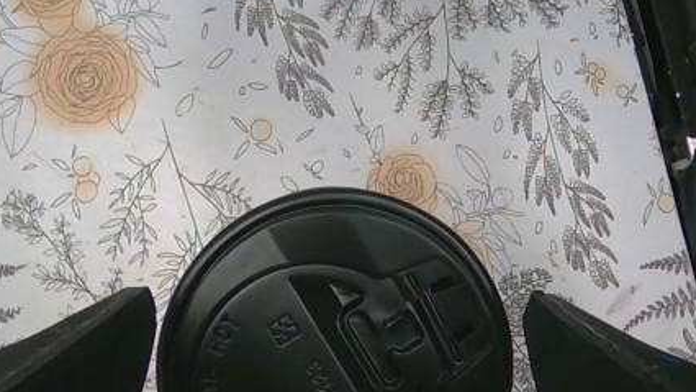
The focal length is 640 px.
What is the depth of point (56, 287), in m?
0.265
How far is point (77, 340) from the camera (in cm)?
11.0
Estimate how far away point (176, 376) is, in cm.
15.0
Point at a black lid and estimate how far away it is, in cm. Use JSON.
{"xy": [334, 345], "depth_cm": 15.0}
